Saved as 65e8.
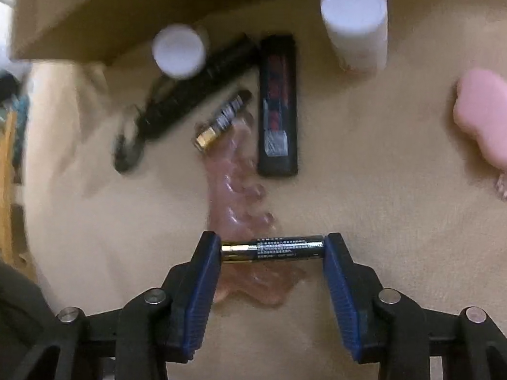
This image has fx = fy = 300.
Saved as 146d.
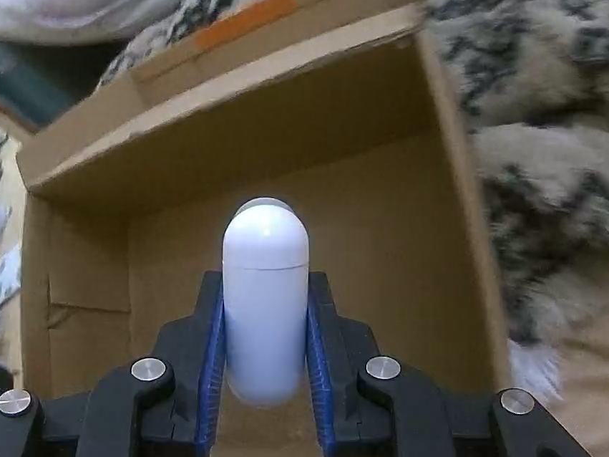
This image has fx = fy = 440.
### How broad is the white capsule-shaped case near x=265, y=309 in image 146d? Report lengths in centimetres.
2.0 centimeters

